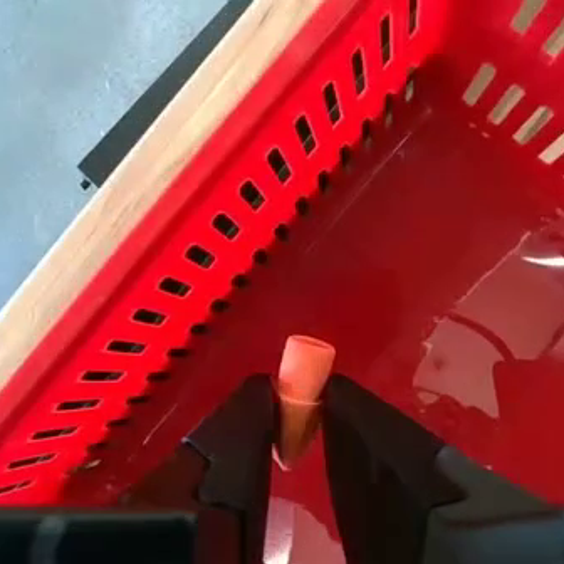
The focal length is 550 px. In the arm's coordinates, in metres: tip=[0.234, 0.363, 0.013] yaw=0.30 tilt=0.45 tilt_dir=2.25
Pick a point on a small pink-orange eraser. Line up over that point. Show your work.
Small pink-orange eraser: at (301, 386)
Spot straight below the gripper: (305, 401)
Offset right in the image ≈ 0.001 m
Offset up in the image ≈ 0.005 m
Image right, in the arm's axes = (cos(yaw), sin(yaw)) = (cos(0.30), sin(0.30)) = (0.955, 0.296)
Image up, in the arm's axes = (-sin(yaw), cos(yaw)) = (-0.296, 0.955)
Move = offset right * image right + offset up * image up = 0.001 * (0.955, 0.296) + 0.005 * (-0.296, 0.955) = (-0.001, 0.005) m
New position = tip + move = (0.234, 0.363) + (-0.001, 0.005) = (0.233, 0.368) m
Length of the move = sqrt((-0.001)^2 + 0.005^2) = 0.005 m
Lined up before moving (within 0.02 m)? 0.005 < 0.02, so yes
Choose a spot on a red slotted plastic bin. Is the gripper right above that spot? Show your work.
Red slotted plastic bin: at (521, 252)
Spot straight below the gripper: (305, 401)
Offset right in the image ≈ 0.048 m
Offset up in the image ≈ 0.032 m
Image right, in the arm's axes = (cos(yaw), sin(yaw)) = (cos(0.30), sin(0.30)) = (0.955, 0.296)
Image up, in the arm's axes = (-sin(yaw), cos(yaw)) = (-0.296, 0.955)
Move = offset right * image right + offset up * image up = 0.048 * (0.955, 0.296) + 0.032 * (-0.296, 0.955) = (0.036, 0.045) m
New position = tip + move = (0.234, 0.363) + (0.036, 0.045) = (0.270, 0.408) m
Length of the move = sqrt(0.036^2 + 0.045^2) = 0.058 m
Lined up (within 0.02 m)? 0.058 >= 0.02, so no
